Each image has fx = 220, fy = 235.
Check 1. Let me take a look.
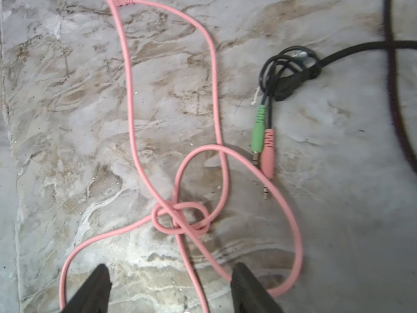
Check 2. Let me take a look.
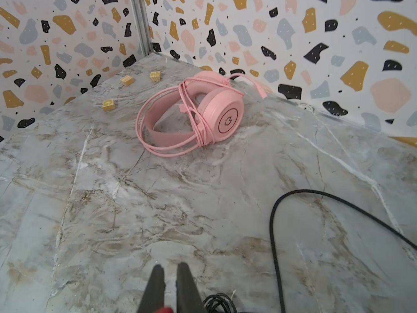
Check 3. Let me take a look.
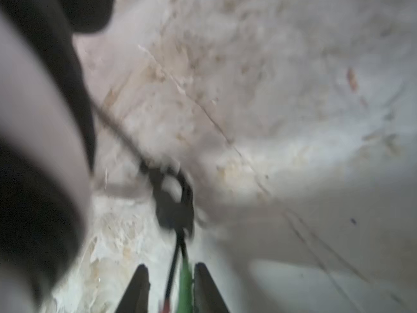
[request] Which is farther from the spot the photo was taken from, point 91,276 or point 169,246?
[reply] point 91,276
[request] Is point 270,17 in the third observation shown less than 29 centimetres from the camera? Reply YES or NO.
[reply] YES
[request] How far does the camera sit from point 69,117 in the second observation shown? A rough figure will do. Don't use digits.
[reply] fifty-three centimetres
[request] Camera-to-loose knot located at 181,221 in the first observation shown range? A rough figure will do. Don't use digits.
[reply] sixteen centimetres
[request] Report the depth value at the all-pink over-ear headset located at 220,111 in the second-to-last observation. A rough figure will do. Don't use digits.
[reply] forty centimetres
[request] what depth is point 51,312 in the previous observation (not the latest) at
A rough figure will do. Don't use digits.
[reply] twenty-seven centimetres
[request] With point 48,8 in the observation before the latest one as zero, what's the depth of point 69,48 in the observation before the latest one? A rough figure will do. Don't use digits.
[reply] eight centimetres
